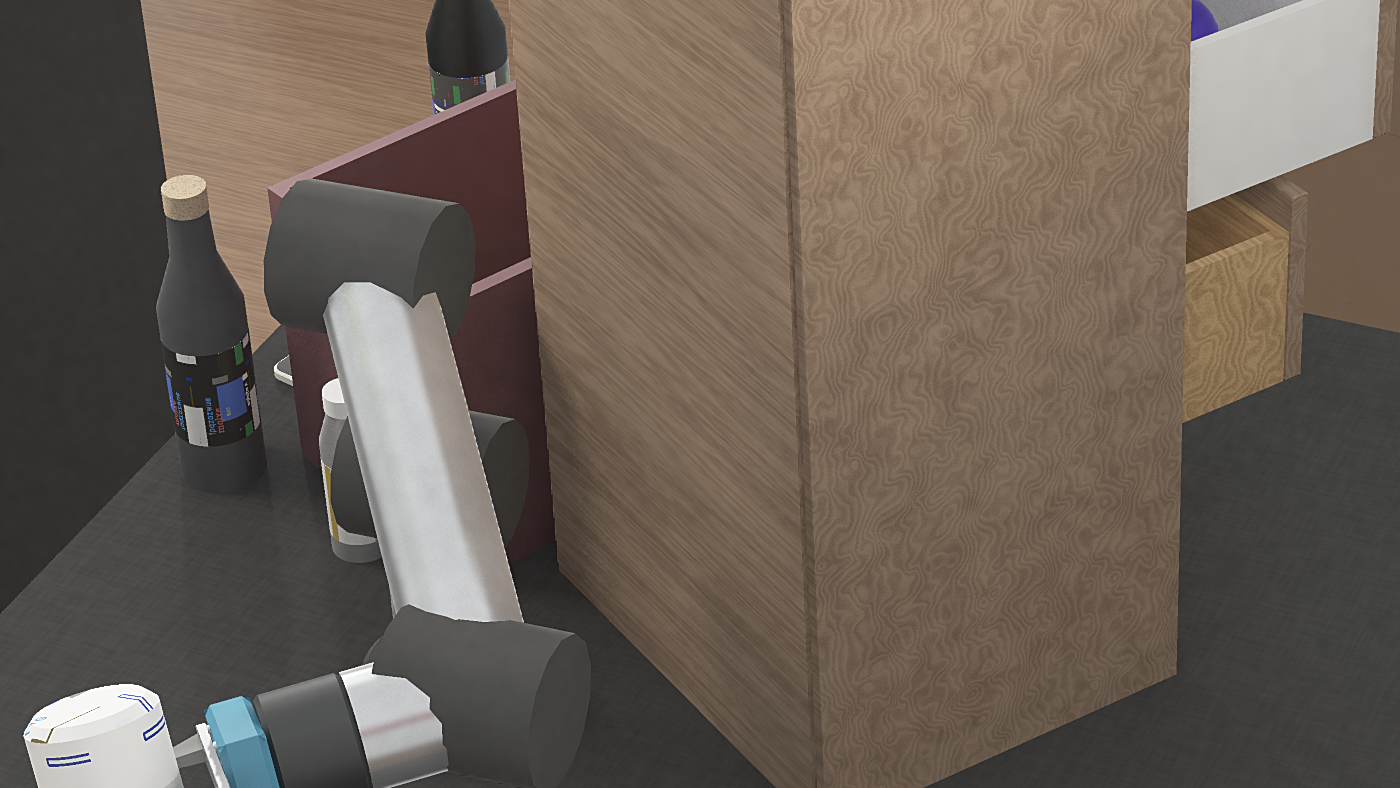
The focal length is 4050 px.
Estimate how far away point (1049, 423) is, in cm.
241.0
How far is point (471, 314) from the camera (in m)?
2.593
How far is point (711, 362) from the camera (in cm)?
238.2
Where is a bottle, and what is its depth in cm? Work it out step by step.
Position in the image: (207, 351)
Edge pixels: (161, 340), (248, 327)
Size in pixels = √((248 - 161)² + (340 - 327)²) = 88 px
True size ≈ 5.9 cm
Distance from the camera = focal length × true size / size in pixels = 4050 × 5.9 / 88 = 271.5 cm
